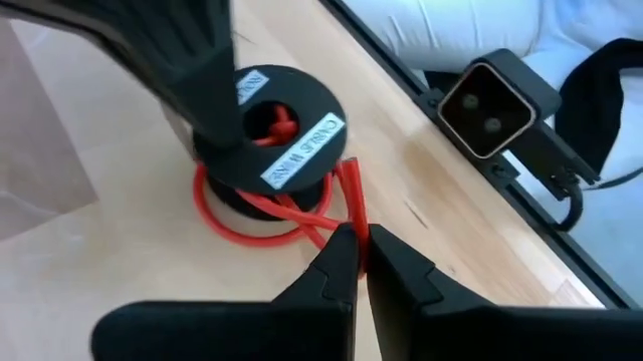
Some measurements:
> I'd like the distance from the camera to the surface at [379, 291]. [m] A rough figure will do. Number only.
0.08
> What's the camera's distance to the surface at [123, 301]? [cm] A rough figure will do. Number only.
13
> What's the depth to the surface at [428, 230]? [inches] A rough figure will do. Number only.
7
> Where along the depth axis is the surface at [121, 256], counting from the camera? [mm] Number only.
137
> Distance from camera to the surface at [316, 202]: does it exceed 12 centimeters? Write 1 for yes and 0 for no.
1
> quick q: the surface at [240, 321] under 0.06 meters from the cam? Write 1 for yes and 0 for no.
1
